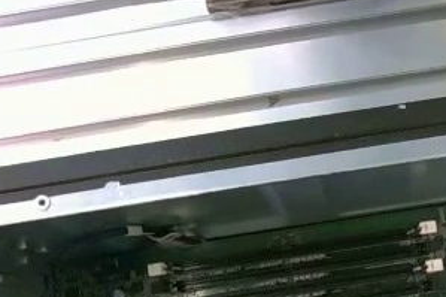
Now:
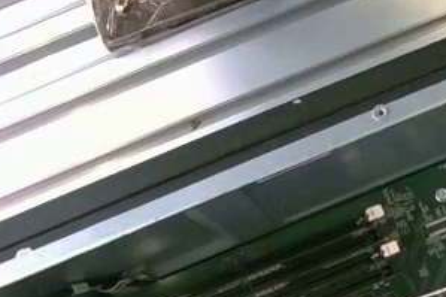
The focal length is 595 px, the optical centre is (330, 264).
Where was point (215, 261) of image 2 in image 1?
[263, 237]
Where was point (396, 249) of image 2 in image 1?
[439, 267]
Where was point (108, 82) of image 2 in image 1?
[193, 43]
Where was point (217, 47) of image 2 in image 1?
[311, 32]
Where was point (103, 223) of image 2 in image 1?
[195, 175]
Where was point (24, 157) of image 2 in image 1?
[105, 93]
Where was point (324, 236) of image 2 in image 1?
[373, 238]
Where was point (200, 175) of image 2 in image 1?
[294, 153]
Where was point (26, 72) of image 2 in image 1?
[125, 13]
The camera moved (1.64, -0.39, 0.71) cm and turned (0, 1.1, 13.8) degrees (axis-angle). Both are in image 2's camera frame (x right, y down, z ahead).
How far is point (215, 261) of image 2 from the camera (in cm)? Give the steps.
In image 1: (263, 237)
Lens distortion: small
Without the rotation = (263, 237) rotated by (0, -1.1, -13.8) degrees = (247, 255)
Shift in x = 247 - 215 = 32 px
Pixels from centre = 247 - 330 = -83 px
Depth = (focal length * move right - pixels from centre * move ahead) / shift = (595 * 1.64 - (-83) * 0.71) / 32 = (975.8 - (-58.93)) / 32 = 1034.73 / 32 = 32.3 cm
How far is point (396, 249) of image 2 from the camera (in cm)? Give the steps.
In image 1: (439, 267)
Lens distortion: small
Without the rotation = (439, 267) rotated by (0, -1.1, -13.8) degrees = (425, 242)
Shift in x = 425 - 396 = 29 px
Pixels from centre = 425 - 330 = 95 px
Depth = (focal length * move right - pixels from centre * move ahead) / shift = (595 * 1.64 - 95 * 0.71) / 29 = (975.8 - 67.45) / 29 = 908.35 / 29 = 31.3 cm
